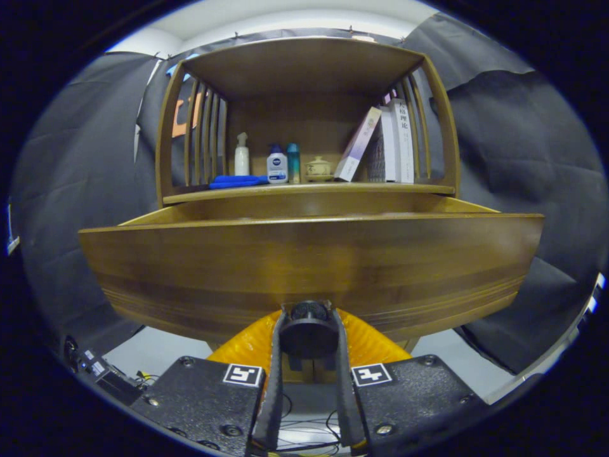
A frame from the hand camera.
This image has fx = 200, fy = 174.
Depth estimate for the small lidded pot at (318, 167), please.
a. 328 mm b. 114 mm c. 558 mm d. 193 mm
c
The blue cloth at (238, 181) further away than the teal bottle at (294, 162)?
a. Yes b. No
b
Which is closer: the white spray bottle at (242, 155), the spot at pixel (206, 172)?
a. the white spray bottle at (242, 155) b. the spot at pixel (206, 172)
b
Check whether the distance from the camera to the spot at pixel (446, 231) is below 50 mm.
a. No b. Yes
a
